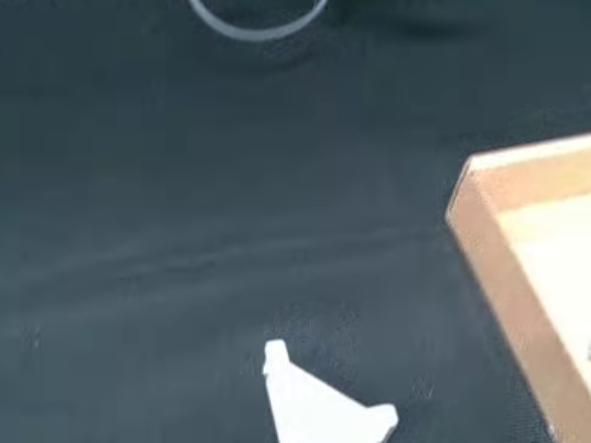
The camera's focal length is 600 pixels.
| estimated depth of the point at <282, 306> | 26.8 cm |
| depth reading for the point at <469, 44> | 38.7 cm |
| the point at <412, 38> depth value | 38.6 cm |
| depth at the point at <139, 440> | 22.9 cm |
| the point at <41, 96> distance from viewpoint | 33.7 cm |
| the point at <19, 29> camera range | 36.9 cm |
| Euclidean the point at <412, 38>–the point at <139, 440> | 28.7 cm |
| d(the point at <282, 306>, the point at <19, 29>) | 24.7 cm |
